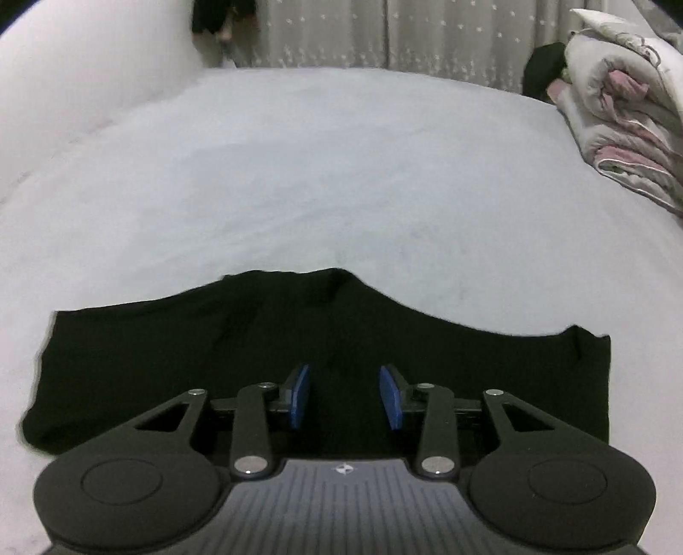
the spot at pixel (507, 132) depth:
48.5 cm
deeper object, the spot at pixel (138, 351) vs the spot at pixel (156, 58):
the spot at pixel (156, 58)
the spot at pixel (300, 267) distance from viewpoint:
24.5 cm
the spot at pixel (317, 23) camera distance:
150.1 cm
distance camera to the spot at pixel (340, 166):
35.8 cm
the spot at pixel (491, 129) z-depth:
48.6 cm
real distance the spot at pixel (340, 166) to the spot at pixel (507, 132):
36.8 cm
